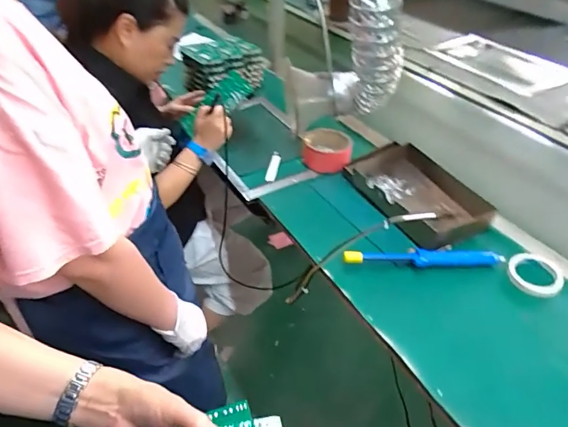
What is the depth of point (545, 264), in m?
0.799
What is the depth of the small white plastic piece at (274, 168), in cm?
111.7
